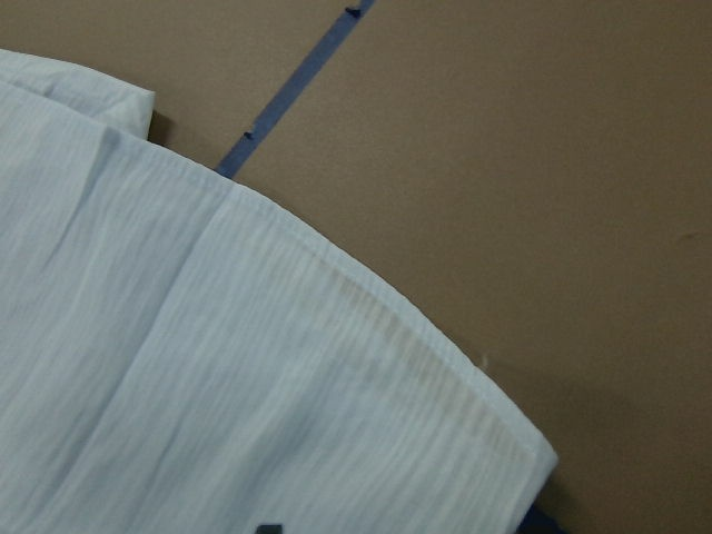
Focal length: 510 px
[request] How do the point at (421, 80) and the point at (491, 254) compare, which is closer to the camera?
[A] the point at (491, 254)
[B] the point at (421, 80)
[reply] A
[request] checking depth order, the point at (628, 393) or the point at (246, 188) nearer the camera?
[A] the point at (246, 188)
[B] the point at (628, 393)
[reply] B
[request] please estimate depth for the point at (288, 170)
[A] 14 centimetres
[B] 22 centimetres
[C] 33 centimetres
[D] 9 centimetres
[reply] B
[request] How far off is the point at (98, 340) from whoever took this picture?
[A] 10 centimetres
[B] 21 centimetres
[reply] B
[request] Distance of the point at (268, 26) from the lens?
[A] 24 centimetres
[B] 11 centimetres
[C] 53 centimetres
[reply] A
